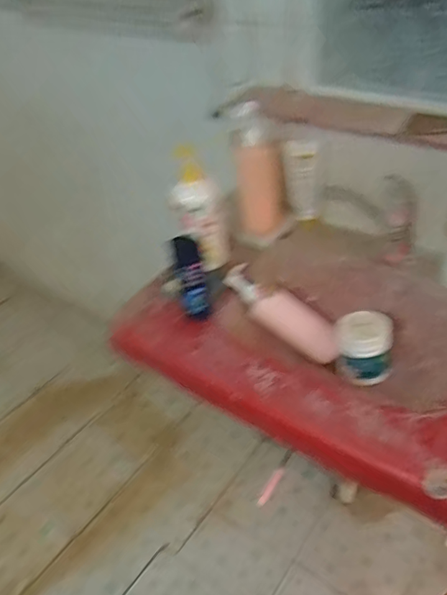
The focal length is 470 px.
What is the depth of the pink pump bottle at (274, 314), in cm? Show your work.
Endpoints: (226, 274), (338, 355)
Physical span ≈ 27.3 cm
Span in pixels = √((338 - 226)² + (355 - 274)²) = 138 px
Depth = focal length · physical span / span in pixels = 470 · 27.3 / 138 = 93.0 cm
